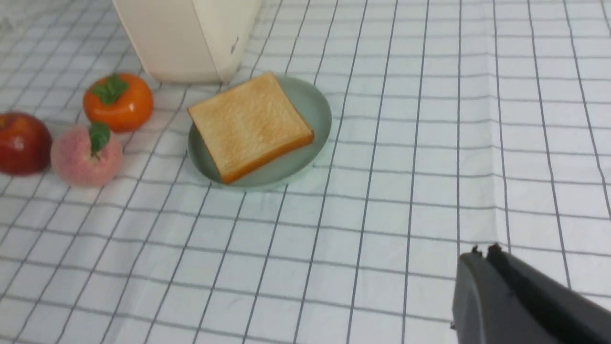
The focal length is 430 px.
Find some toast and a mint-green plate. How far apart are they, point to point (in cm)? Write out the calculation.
Toast: at (253, 128), depth ~ 51.5 cm
Mint-green plate: at (272, 176), depth ~ 51.2 cm
Gap in the image plane ~ 6.1 cm
Depth gap = 51.5 - 51.2 = 0.3 cm
Straight-line distance = sqrt(gap in the image plane**2 + depth gap**2) = sqrt(6.1**2 + 0.3**2) = 6.1 cm
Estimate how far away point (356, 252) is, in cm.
44.2
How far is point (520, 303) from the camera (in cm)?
8.7
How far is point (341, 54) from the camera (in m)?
0.63
